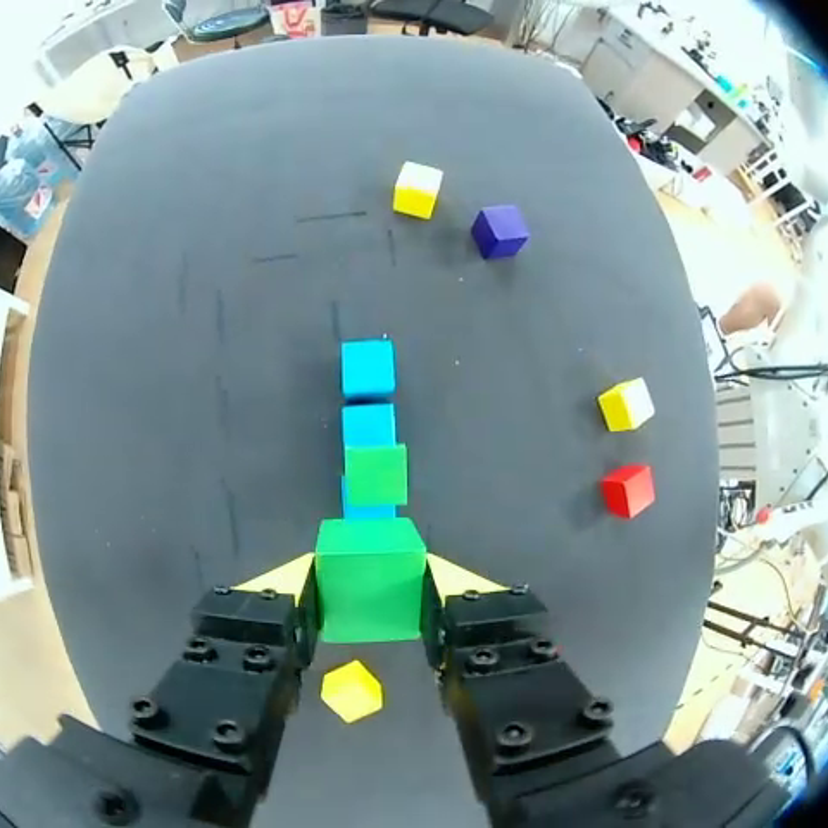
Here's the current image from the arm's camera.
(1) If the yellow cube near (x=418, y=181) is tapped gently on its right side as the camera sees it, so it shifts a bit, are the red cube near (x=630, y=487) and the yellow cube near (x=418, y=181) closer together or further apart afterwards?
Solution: Further apart.
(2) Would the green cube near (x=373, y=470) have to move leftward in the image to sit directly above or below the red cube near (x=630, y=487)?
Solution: No.
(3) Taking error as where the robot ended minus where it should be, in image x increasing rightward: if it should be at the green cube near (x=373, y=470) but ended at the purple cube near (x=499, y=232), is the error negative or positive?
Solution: Positive.
